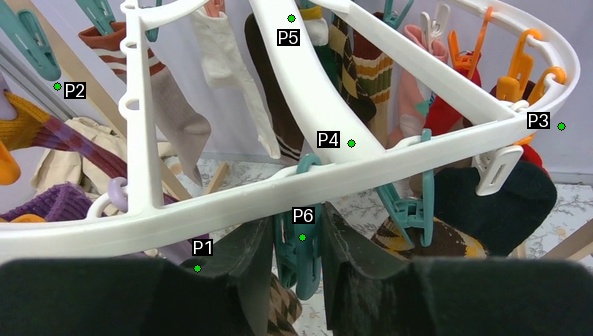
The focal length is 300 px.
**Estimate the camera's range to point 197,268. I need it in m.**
Depth: 0.071 m.

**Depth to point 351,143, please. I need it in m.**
Around 0.141 m.

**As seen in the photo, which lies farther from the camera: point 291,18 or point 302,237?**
It would be point 291,18.

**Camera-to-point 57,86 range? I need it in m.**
About 0.681 m from the camera.

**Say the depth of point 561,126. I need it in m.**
About 0.499 m from the camera.

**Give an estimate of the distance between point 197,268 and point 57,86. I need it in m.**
Approximately 0.836 m.

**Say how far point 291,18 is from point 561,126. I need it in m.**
approx 0.538 m

